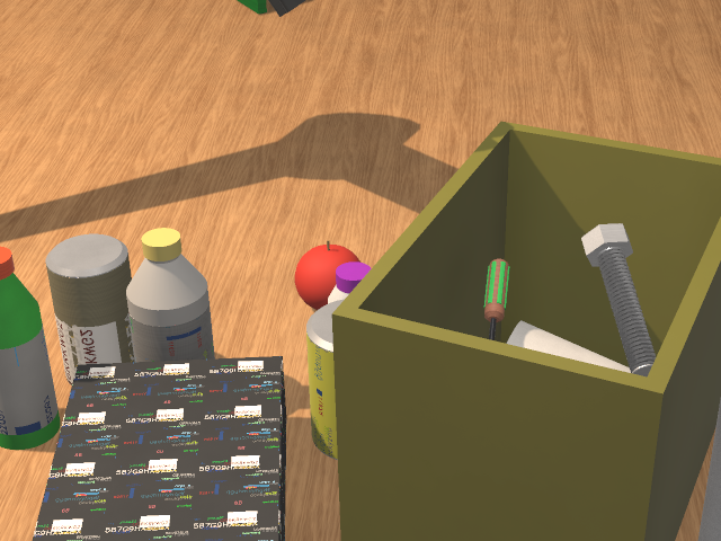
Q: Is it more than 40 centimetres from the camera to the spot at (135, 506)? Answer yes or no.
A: Yes.
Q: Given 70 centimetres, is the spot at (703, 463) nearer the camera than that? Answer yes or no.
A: No.
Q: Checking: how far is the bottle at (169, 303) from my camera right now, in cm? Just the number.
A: 97.2
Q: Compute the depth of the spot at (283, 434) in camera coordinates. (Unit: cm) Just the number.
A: 94.7
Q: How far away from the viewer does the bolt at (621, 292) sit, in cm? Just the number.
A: 87.9
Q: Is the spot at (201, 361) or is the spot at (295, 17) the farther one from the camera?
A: spot at (295, 17)
